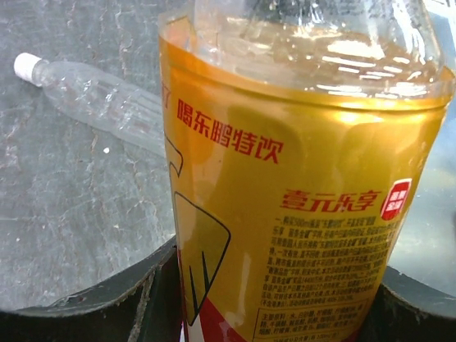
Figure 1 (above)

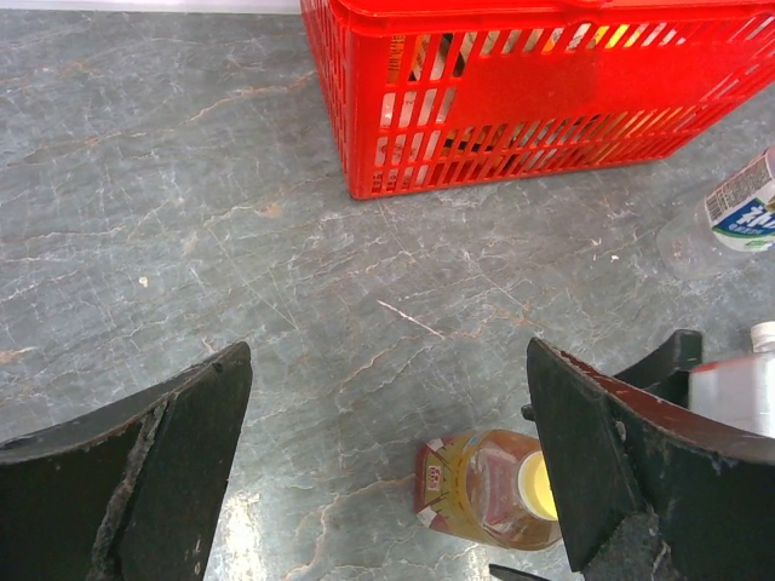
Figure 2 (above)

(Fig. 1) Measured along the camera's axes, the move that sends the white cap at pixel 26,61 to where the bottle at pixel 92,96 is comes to 2.6 in to the right, 1.4 in down and 0.6 in forward.
